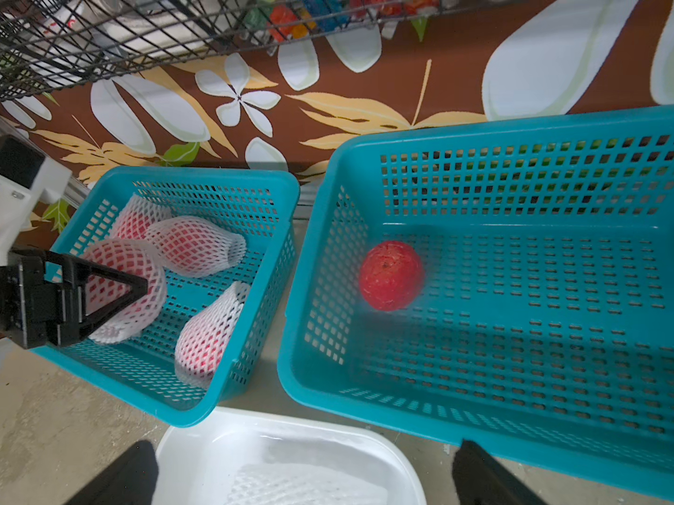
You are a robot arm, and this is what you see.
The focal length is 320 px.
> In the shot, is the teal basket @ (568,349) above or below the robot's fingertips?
above
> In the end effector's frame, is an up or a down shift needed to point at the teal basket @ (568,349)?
down
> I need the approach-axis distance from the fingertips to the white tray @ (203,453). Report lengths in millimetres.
167 mm
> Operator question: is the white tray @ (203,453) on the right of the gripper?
nope
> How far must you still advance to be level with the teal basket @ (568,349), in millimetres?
167 mm
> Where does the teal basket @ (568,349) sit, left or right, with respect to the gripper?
right
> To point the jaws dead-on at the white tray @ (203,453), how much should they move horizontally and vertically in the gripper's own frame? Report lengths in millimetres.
left: 111 mm, then down: 225 mm
